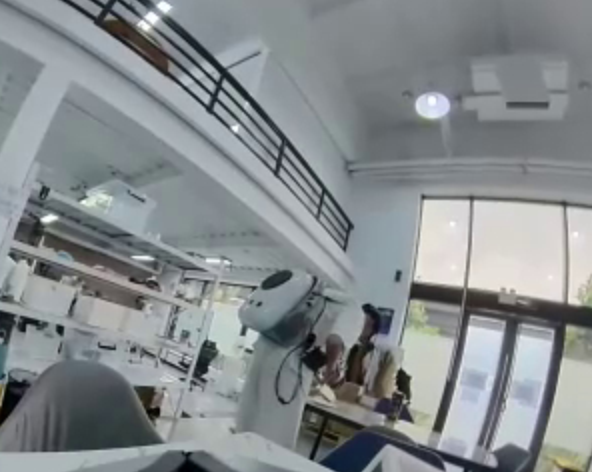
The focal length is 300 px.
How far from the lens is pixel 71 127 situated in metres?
2.483

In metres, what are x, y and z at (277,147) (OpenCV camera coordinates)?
(-0.215, -1.160, 4.059)

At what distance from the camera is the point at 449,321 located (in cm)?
499.4

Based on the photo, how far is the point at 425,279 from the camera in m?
5.424

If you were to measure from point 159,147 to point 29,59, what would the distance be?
1.208 m

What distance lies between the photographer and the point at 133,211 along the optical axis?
213.3 centimetres

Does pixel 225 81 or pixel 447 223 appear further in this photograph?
pixel 447 223

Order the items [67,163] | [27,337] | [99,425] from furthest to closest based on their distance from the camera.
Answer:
[67,163], [27,337], [99,425]

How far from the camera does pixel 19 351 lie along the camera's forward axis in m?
1.556

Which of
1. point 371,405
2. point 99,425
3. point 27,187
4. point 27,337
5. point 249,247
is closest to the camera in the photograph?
point 99,425

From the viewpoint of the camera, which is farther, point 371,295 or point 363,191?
point 363,191

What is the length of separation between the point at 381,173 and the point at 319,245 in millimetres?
2368

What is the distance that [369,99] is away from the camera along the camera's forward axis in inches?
224.95

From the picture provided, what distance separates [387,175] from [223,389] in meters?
5.117

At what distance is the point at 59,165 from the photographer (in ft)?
10.356

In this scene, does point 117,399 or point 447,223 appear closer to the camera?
point 117,399

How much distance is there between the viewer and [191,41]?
9.172ft

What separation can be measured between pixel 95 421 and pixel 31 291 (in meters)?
1.541

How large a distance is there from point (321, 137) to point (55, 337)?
4.928m

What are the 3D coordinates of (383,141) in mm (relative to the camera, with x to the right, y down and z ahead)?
(1775, -1907, 6430)

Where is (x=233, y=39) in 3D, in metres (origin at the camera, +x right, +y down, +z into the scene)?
(-0.760, -3.054, 4.409)

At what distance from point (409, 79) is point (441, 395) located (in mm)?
5006

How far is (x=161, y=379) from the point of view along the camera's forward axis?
2.441 meters
